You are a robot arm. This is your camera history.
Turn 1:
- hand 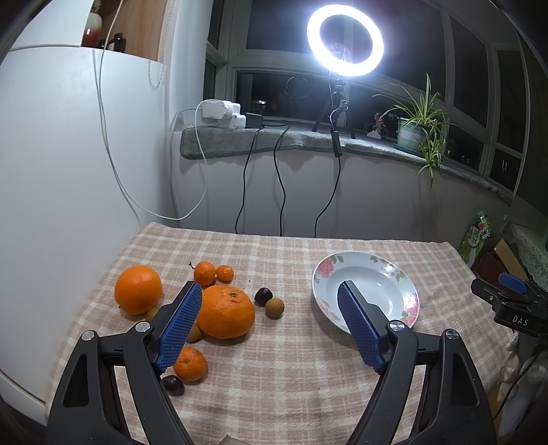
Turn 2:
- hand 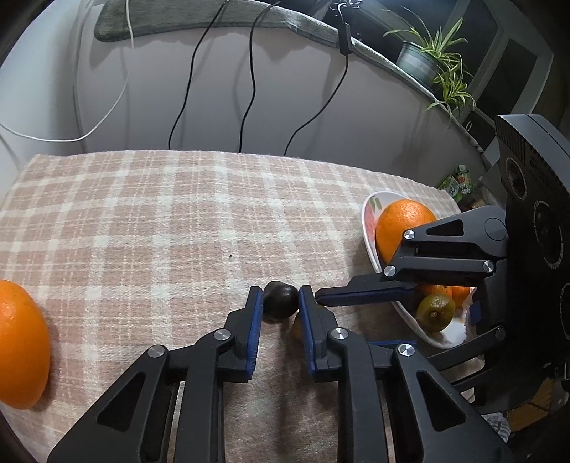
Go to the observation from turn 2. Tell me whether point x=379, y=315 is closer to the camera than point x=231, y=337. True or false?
false
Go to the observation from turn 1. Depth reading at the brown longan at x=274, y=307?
260 mm
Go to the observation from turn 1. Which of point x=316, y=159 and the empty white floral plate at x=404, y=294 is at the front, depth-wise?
the empty white floral plate at x=404, y=294
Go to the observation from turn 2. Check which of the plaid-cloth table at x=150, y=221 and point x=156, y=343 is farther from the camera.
the plaid-cloth table at x=150, y=221
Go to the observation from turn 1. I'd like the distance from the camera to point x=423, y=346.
56 mm
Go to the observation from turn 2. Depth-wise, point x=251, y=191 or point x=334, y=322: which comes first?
point x=334, y=322
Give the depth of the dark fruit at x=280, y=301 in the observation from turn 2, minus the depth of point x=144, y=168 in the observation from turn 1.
-292 mm
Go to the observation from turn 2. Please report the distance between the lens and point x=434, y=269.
97 mm
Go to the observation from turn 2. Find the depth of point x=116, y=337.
89 mm
